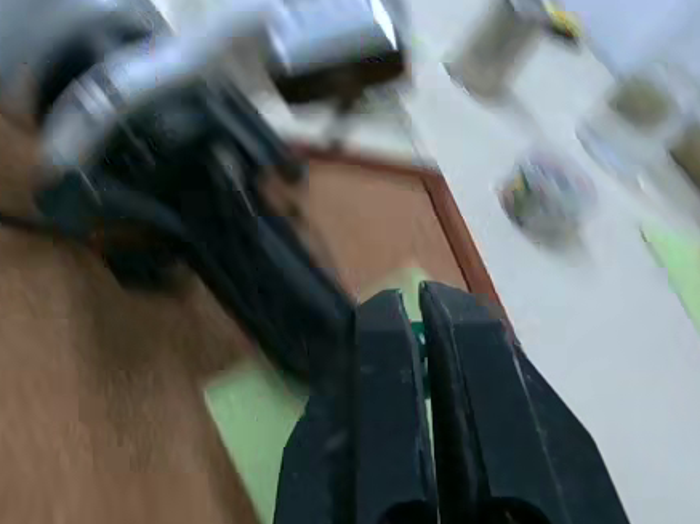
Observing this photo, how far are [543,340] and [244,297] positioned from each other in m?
0.235

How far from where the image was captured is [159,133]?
0.603ft

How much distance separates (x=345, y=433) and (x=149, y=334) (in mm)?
185

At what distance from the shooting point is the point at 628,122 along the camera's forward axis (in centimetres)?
55.9

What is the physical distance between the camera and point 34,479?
18.9 cm

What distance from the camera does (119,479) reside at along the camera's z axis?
0.657 feet

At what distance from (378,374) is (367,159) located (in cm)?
31.6

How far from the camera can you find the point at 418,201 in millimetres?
379

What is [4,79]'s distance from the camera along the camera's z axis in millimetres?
205

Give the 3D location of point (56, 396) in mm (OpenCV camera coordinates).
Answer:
(-96, 44, 208)

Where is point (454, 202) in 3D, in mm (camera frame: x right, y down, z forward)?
(65, -37, 391)

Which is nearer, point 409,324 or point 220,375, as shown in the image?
point 409,324

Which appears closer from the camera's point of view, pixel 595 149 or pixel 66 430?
pixel 66 430

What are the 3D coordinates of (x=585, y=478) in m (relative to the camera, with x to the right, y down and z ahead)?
(0.023, 0.021, 0.062)

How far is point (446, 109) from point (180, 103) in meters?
0.341

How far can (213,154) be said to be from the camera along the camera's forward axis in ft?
0.613

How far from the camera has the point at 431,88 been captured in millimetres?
505

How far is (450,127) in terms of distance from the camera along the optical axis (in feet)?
1.562

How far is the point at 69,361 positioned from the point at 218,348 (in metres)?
0.054

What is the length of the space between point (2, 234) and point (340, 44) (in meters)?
0.150

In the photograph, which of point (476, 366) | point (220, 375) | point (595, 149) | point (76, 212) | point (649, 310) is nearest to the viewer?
point (476, 366)

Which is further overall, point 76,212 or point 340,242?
point 340,242

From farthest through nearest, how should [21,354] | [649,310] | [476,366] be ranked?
[649,310], [21,354], [476,366]
